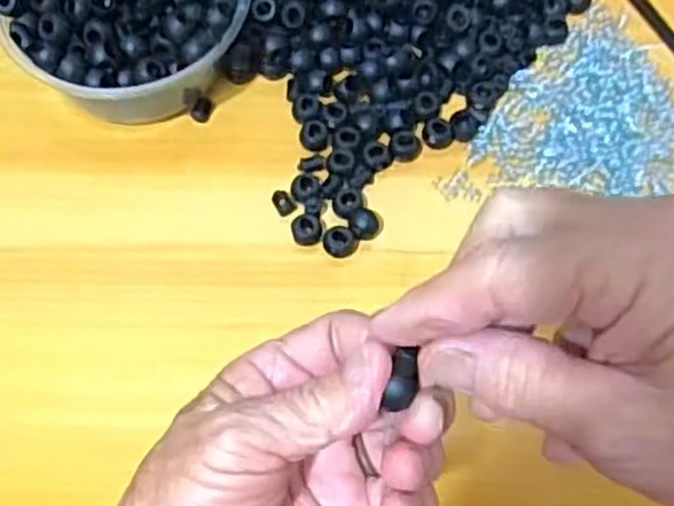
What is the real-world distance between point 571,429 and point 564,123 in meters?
0.290

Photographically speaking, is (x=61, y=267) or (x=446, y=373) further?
(x=61, y=267)

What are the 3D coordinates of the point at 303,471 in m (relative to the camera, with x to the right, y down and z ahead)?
(-0.013, 0.082, 0.277)

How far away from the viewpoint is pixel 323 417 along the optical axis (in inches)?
9.44

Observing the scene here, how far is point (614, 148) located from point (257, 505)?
314 mm

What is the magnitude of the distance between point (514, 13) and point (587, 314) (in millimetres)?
340

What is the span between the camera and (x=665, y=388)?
193mm

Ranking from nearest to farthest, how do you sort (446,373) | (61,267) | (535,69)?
(446,373) < (61,267) < (535,69)

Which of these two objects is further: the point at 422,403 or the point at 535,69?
the point at 535,69

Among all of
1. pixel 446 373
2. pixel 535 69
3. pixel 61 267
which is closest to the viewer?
pixel 446 373

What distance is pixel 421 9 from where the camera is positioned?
482mm

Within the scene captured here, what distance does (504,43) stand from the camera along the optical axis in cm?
49.0

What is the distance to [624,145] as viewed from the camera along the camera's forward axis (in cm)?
45.6

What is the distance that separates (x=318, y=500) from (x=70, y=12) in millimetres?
301

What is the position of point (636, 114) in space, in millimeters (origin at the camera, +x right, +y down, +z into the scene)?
(170, -77, 469)

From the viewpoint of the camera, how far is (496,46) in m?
0.488

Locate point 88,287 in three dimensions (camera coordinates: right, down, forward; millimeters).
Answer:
(-139, 20, 412)

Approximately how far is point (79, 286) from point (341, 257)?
147 millimetres

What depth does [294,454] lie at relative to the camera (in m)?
0.239

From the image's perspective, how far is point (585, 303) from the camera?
0.200 m

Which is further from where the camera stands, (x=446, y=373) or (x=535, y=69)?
(x=535, y=69)

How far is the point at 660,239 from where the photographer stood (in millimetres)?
191

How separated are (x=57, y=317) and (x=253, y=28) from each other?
0.205m
